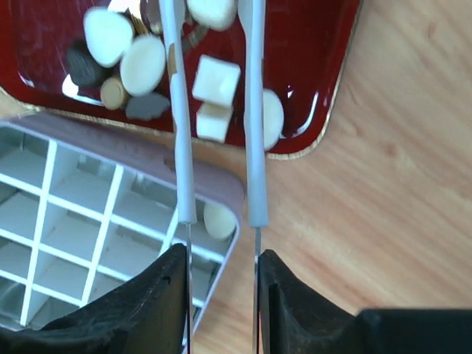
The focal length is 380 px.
<question>If the robot kept only the left half of the image, would the part of the glossy red tray at (308, 53) still be visible?</question>
<answer>no</answer>
<question>Is the grey gridded tin at (89, 141) less or more of a hazard to an arm working on the left side of the view than to one on the right?</question>
<answer>more</answer>
<question>On which side should I place a label so it sits over the grey gridded tin at (89, 141), right or left?</question>
<answer>left</answer>
